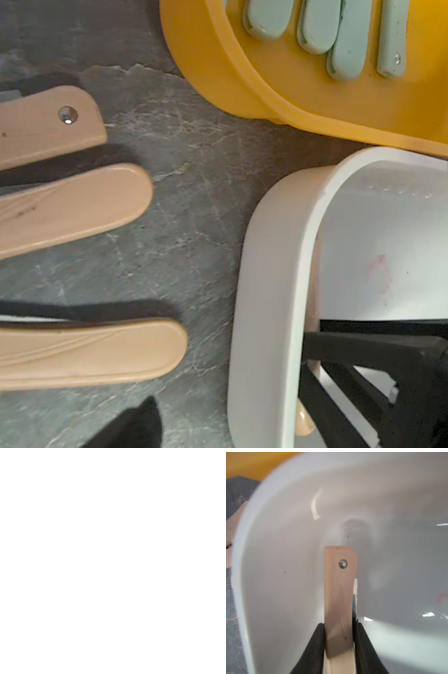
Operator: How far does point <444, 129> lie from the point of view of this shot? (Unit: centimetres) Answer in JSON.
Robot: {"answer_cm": 28.9}
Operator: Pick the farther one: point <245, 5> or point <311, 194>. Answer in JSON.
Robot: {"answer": "point <245, 5>"}
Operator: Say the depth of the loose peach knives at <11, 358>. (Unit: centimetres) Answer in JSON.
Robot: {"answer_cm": 18.2}
